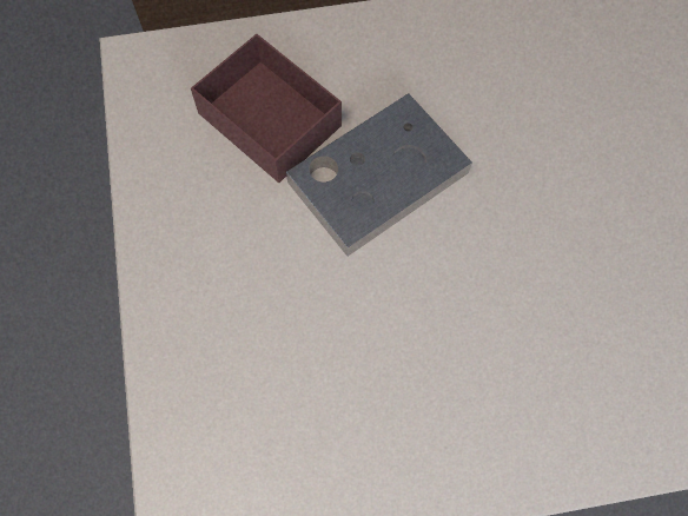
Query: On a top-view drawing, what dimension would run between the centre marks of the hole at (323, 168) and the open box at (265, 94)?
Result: 3.6 inches
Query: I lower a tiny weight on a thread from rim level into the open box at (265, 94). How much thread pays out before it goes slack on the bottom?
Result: 1.7 inches
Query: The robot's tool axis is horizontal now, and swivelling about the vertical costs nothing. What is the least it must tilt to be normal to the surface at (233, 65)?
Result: 0 deg
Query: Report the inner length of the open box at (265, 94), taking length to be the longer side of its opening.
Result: 4.6 inches
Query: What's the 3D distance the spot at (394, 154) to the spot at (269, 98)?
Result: 6.0 inches
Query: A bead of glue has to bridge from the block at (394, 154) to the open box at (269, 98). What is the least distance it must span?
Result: 0.2 inches
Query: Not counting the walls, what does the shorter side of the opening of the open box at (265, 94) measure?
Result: 3.5 inches
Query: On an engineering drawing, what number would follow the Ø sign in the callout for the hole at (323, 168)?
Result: 1.1 inches
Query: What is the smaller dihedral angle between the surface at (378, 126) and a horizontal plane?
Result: 0 deg
